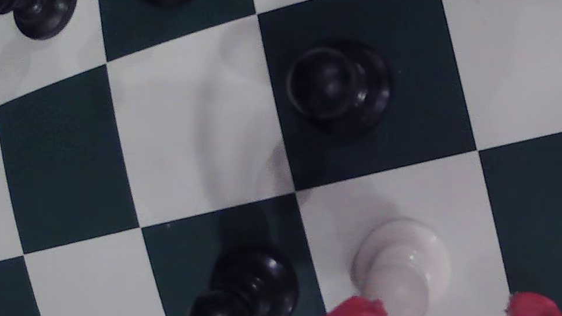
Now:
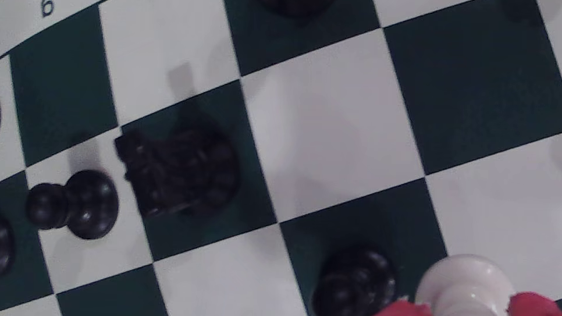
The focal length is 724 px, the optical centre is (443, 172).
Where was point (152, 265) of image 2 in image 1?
[105, 66]
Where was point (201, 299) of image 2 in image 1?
[154, 106]
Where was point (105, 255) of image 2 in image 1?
[54, 57]
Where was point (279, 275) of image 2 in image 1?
[249, 76]
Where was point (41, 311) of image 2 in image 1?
out of view
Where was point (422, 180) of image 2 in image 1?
out of view
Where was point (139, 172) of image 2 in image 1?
out of view
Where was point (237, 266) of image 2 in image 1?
[201, 65]
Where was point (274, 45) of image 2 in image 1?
out of view
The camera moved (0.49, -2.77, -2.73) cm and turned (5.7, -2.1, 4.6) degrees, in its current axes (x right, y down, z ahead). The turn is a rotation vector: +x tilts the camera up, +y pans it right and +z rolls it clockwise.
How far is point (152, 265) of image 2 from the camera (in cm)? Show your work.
Match in image 1: (105, 66)
Lens distortion: too large to triangulate
Estimated depth ≈ 17.3 cm
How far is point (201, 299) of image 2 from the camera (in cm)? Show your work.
Match in image 1: (154, 106)
Lens distortion: too large to triangulate
Estimated depth ≈ 17.2 cm
